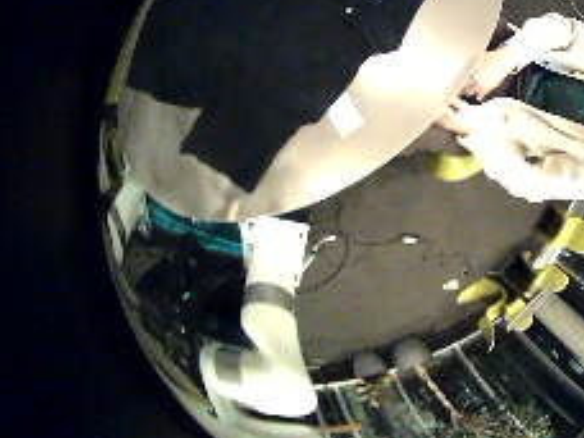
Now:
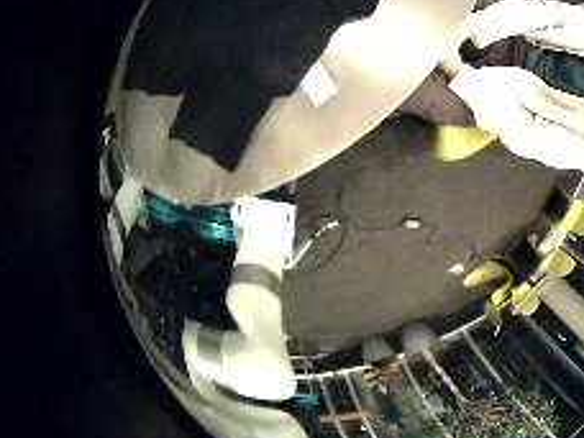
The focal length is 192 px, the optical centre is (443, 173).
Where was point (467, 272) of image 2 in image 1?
[461, 289]
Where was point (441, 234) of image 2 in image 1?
[438, 251]
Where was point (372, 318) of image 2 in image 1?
[368, 333]
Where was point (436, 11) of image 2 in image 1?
[456, 50]
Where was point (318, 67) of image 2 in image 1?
[346, 98]
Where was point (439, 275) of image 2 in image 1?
[434, 291]
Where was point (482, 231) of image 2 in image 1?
[478, 248]
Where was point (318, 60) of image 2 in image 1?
[346, 90]
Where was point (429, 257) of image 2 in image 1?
[425, 273]
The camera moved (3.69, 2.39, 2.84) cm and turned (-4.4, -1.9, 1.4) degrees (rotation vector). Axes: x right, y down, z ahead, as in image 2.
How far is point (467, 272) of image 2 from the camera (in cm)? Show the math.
Same point in image 1: (461, 289)
Lens distortion: too large to triangulate
Depth by eye ≈ 228.5 cm
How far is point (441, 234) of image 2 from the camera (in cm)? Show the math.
Same point in image 1: (438, 251)
Lens distortion: small
Without the rotation = (438, 251) rotated by (4.4, 1.9, -1.4) degrees = (446, 234)
Disparity in x = 446 - 441 = 5 px, too small to triangulate
Depth by eye ≈ 168.3 cm
